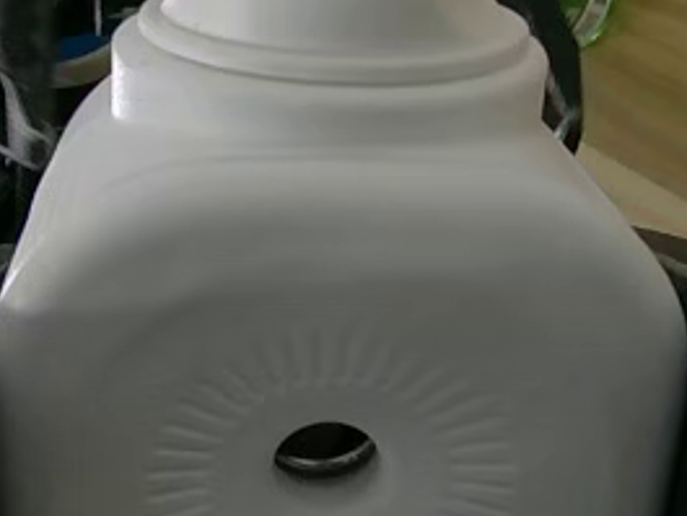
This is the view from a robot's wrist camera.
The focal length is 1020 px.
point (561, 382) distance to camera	8.0 centimeters.
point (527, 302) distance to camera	7.7 centimeters.
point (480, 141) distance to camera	8.0 centimeters.
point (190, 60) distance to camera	7.8 centimeters.
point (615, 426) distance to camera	8.3 centimeters.
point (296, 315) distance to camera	7.5 centimeters.
